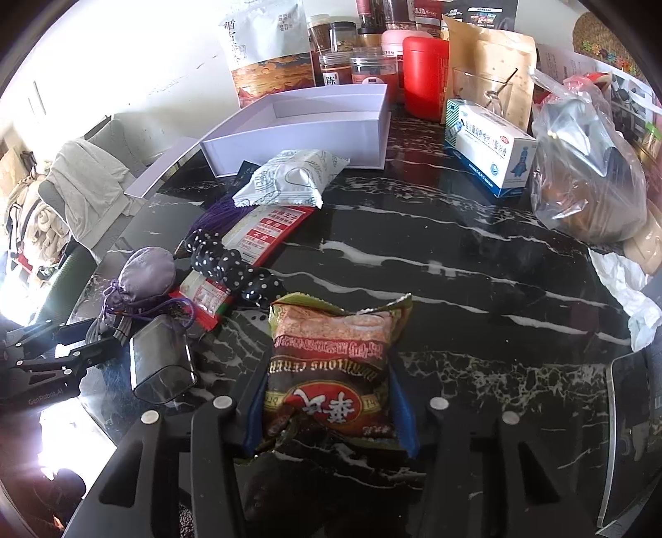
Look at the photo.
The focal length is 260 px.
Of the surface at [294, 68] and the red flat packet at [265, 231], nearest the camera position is the red flat packet at [265, 231].
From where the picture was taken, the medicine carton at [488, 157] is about 8 inches away.
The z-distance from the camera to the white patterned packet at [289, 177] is 8 inches.
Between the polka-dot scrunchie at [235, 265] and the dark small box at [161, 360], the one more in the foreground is the dark small box.
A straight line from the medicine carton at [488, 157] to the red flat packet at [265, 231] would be 9 inches long.
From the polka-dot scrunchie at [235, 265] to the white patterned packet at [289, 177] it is 3 inches.
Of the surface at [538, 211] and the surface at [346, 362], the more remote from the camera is the surface at [538, 211].
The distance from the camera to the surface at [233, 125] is 12 inches.
